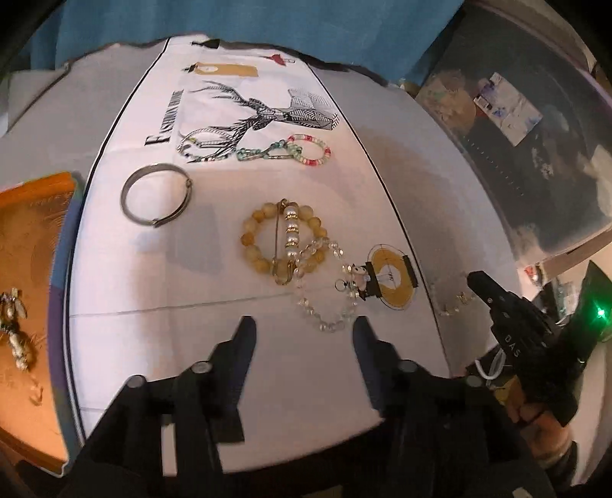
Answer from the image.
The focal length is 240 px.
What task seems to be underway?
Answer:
Sorting or picking up jewelry
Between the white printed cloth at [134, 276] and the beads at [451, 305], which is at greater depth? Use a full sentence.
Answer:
Seen from the camera, of the white printed cloth at [134, 276] and the beads at [451, 305] the further one is the beads.
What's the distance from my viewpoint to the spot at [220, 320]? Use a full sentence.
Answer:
Looking through the camera, the spot at [220, 320] is about 5.7 inches away.
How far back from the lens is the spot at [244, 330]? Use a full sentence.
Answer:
From the viewpoint of this photo, the spot at [244, 330] is 4.0 inches away.
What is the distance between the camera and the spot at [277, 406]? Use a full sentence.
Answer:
Along the camera's viewing axis, the spot at [277, 406] is 5.3 inches out.
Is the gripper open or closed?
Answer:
The gripper is open, with its two black fingers apart.
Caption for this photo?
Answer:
Bracelets on a deer-print cloth
